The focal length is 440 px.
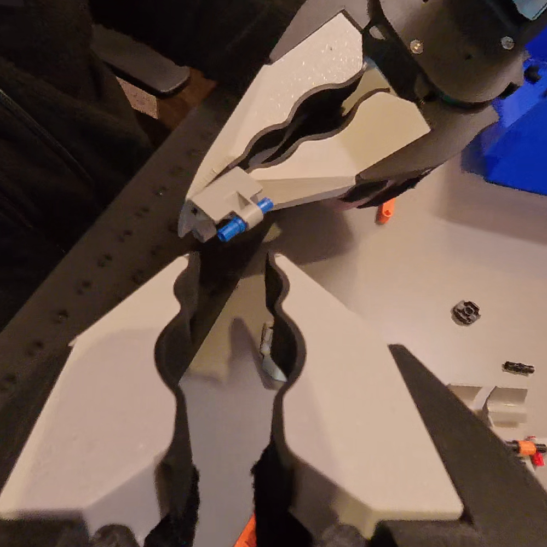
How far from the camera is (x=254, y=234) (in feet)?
0.967

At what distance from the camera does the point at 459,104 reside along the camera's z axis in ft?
0.648

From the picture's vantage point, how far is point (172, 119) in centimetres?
79.0

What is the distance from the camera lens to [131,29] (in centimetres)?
36.3

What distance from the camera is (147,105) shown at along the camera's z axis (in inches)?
29.92

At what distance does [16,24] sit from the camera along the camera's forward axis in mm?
226

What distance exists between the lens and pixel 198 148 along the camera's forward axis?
1.048 feet

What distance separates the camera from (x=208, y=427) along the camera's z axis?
9.31 inches
